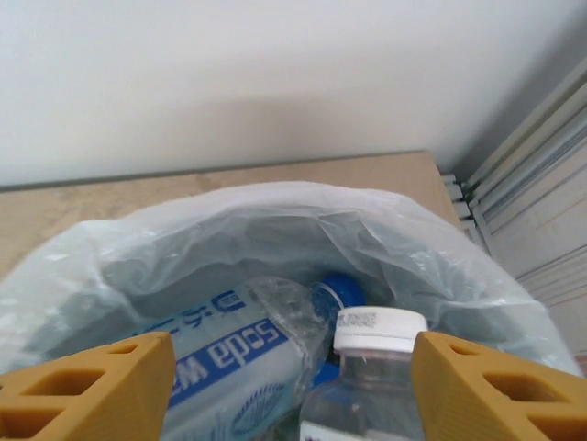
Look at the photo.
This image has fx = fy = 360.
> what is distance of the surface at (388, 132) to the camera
0.502m
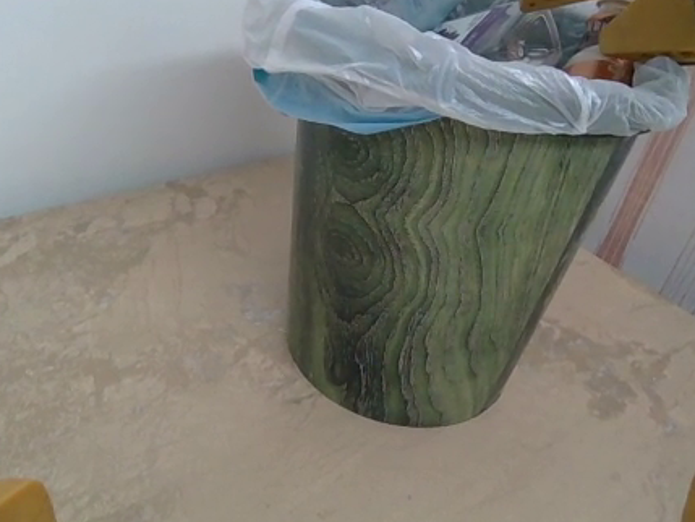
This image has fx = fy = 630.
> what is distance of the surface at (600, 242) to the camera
0.768m
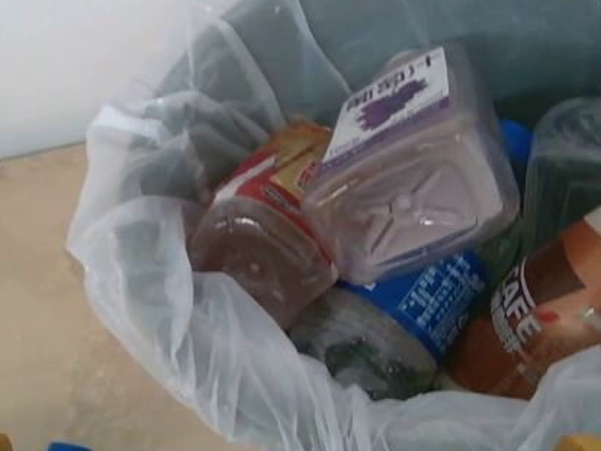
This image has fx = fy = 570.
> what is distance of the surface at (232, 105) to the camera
0.280m
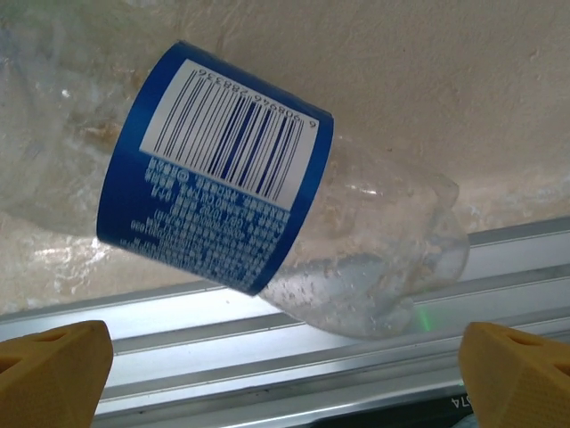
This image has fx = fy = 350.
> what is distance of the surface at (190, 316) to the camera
0.151m
